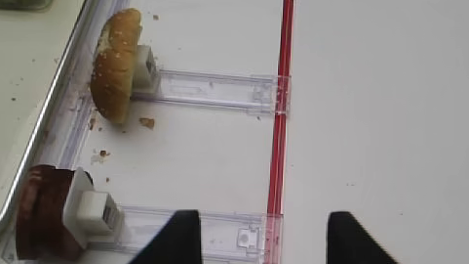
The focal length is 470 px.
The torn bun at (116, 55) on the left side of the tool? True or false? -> true
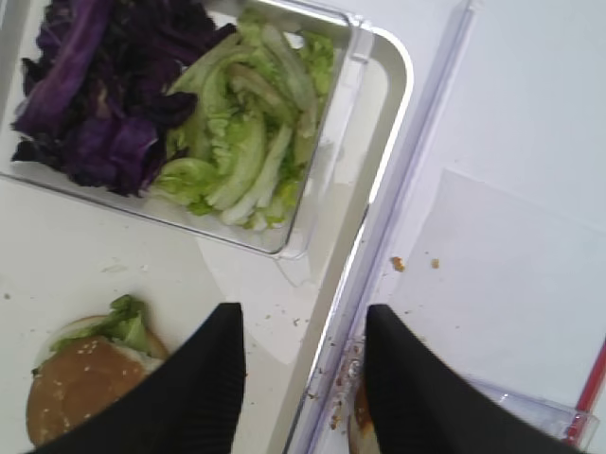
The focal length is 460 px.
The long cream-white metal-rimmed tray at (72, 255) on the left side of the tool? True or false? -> true
